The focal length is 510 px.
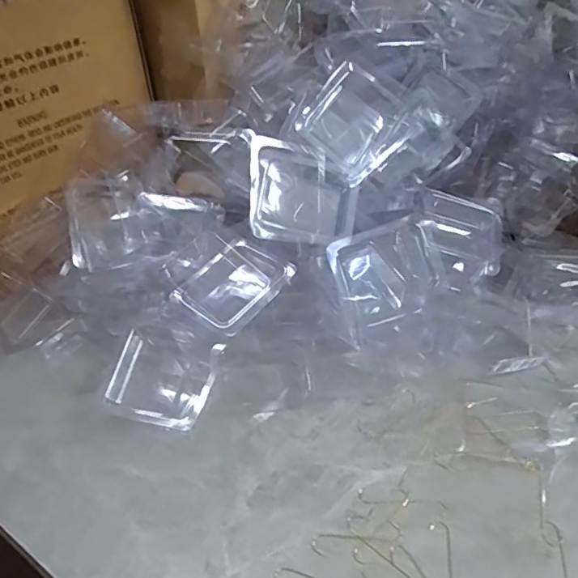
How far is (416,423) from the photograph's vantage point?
432mm

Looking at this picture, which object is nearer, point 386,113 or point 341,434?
point 341,434

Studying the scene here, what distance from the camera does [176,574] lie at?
0.345 meters

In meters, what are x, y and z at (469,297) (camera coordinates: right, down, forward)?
(0.179, 0.008, 0.506)

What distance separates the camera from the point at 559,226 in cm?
55.3

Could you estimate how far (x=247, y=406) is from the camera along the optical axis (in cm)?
44.7

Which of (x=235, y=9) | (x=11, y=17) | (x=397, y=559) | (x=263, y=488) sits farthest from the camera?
(x=235, y=9)

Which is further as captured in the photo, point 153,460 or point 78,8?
point 78,8

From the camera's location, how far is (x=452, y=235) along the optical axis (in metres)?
0.520

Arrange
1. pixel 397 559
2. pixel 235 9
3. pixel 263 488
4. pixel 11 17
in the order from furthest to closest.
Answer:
pixel 235 9 > pixel 11 17 > pixel 263 488 > pixel 397 559

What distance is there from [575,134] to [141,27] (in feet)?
1.589

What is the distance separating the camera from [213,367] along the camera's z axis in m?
0.471

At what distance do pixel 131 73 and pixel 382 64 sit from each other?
273 millimetres

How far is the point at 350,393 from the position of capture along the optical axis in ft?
1.491

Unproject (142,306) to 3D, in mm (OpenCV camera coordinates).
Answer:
(-147, 18, 514)

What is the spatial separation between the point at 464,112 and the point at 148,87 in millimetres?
353

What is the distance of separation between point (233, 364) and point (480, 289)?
254 mm

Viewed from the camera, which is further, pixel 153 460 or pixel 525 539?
pixel 153 460

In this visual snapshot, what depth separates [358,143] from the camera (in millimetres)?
529

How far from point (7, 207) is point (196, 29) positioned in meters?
0.268

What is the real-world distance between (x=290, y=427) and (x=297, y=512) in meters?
0.073

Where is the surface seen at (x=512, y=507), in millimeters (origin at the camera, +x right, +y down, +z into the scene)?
(165, 160, 375)

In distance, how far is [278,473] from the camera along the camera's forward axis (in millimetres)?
401
